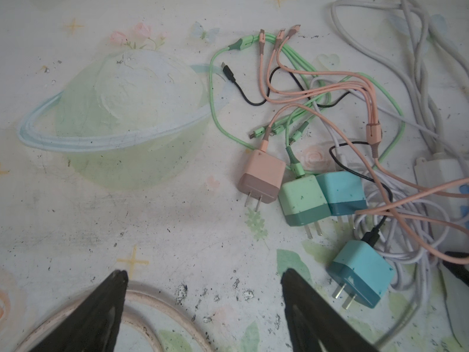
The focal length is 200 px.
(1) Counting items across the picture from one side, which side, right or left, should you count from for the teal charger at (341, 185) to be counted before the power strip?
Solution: left
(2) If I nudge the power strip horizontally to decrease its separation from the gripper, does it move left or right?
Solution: left
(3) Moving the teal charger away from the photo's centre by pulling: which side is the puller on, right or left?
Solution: right
